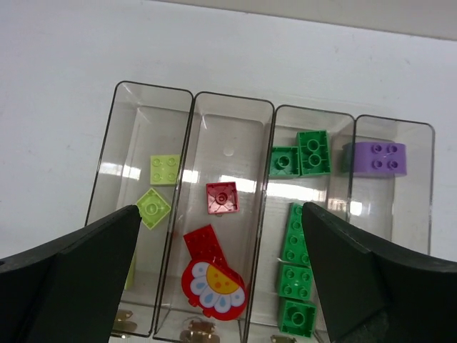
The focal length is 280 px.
Should someone behind the camera, looking the same way, grab the green brick at 313,142 with their left or right hand if they want to reach across their body?
[a] left
[b] right
Answer: [a]
If the purple lego at 376,158 is handed over to where the red lego at 223,194 sits, which way does it travel in the image, right or left?
[a] right
[b] left
Answer: [b]
If the robot shifts sideways to the camera's right, does it go away from or toward the green brick at 313,142?
[a] away from
[b] toward
Answer: [b]
A point further along the ray from the purple lego at 376,158 past the red lego at 223,194 lies on which side of the red lego at 223,194, right or left?
[a] right
[b] left
Answer: [b]
